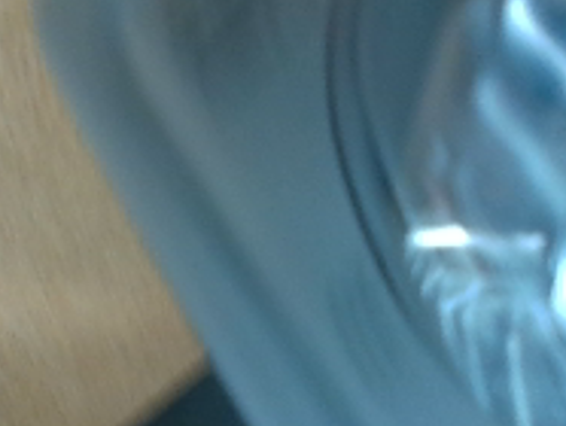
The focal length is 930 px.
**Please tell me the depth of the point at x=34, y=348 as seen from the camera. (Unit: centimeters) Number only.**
34.3

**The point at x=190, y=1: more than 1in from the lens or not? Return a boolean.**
True

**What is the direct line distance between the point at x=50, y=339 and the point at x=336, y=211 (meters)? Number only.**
0.293

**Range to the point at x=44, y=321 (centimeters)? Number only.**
32.9

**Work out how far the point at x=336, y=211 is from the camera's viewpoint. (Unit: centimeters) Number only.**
7.0

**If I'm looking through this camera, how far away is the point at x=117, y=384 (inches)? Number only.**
16.9

